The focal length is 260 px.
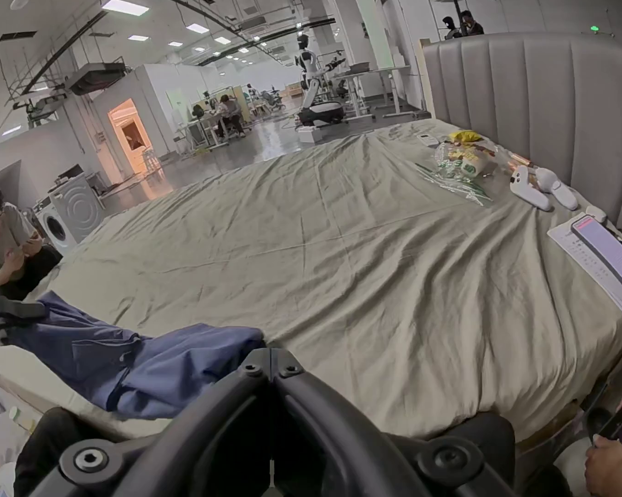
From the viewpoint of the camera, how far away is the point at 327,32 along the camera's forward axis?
5.657 meters

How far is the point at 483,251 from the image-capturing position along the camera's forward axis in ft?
1.223

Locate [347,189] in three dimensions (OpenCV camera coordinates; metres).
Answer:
(0.097, -0.153, 0.667)

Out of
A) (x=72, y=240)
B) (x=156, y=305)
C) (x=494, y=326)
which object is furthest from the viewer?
(x=72, y=240)

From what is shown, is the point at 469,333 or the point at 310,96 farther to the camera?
the point at 310,96

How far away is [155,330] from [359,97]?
5.352 meters

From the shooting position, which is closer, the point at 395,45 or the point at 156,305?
the point at 156,305

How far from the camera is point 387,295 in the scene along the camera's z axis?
1.190 feet

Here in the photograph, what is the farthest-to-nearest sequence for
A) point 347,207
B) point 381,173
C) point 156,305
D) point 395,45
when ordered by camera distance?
point 395,45, point 381,173, point 347,207, point 156,305

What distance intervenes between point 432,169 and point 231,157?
12.956 ft

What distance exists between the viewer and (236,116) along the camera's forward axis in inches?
211.96

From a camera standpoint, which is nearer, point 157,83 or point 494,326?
point 494,326

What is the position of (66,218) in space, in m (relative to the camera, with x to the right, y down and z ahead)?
(-2.495, -0.302, 1.853)

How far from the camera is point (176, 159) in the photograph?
5900 mm

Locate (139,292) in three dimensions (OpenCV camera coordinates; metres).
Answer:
(-0.393, 0.106, 0.511)

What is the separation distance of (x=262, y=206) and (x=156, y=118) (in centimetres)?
726.5

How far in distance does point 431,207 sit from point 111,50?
880.2cm

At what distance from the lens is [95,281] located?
2.009ft

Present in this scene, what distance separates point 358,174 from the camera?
729 mm

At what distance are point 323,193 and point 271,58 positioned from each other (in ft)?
25.087

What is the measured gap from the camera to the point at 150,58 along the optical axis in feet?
17.078

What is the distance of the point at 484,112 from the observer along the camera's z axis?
2.164ft

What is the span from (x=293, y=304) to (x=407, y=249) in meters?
0.210
